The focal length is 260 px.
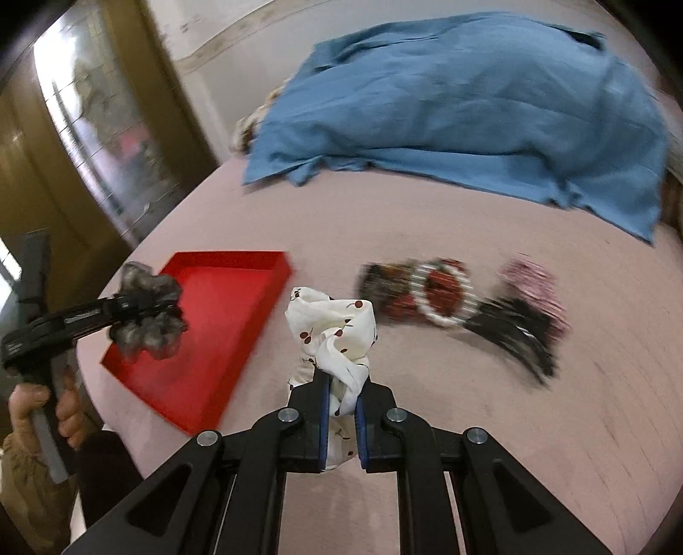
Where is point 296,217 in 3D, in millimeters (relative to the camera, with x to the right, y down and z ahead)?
(-70, -131, 430)

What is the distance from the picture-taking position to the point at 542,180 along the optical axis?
13.16 inches

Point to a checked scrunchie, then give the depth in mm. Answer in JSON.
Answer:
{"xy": [538, 282], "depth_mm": 199}

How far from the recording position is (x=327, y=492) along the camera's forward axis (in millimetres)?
164

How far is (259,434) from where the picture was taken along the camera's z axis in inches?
2.65

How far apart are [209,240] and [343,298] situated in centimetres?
32.1

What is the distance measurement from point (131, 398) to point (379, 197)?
19.44 inches

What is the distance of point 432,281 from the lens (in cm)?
24.4

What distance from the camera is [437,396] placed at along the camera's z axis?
7.87 inches

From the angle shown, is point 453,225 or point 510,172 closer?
point 453,225

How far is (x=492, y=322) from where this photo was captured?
20.1 cm

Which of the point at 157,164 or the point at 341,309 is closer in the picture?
the point at 341,309

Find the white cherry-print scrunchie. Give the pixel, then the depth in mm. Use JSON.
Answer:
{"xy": [331, 329], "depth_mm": 128}

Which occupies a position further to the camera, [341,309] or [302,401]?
[341,309]

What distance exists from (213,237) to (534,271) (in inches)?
20.31

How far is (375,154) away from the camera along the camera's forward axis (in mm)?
487

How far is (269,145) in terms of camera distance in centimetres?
56.8

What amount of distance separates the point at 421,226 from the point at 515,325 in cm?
20.0

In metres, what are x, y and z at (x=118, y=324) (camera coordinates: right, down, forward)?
(-0.213, 0.030, 0.186)
